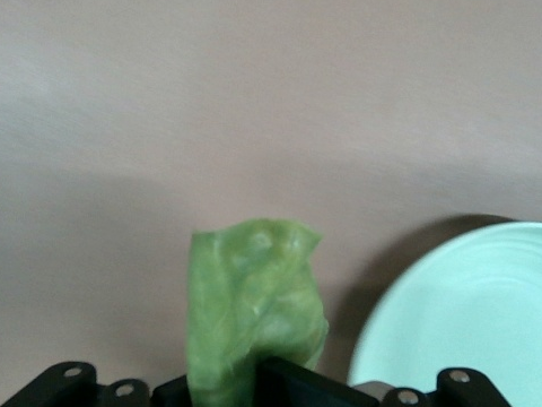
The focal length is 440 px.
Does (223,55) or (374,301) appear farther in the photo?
(374,301)

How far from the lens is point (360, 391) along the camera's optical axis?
0.391 feet

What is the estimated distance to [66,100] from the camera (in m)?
0.241

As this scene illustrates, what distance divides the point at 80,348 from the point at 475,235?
23.6 cm

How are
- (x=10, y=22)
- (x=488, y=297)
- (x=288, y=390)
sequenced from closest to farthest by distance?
(x=288, y=390) < (x=10, y=22) < (x=488, y=297)

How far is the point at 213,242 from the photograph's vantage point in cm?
12.8

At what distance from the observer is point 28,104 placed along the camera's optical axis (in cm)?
24.0

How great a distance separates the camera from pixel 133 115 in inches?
9.64

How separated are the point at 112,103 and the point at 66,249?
86 millimetres

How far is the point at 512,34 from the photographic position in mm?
253

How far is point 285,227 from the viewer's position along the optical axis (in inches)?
5.07

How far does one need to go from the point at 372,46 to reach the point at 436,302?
15.5cm

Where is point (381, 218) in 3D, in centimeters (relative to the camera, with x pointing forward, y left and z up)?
(26.2, -6.7, -0.9)

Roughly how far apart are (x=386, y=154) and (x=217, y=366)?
17.8 cm

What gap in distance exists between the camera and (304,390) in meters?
0.116

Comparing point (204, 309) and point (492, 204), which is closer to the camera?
point (204, 309)

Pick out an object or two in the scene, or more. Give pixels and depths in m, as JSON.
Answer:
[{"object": "wrinkly green lettuce", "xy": [252, 306], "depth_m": 0.123}]

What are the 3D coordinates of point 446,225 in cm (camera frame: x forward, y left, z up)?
(26.5, -10.9, -1.4)
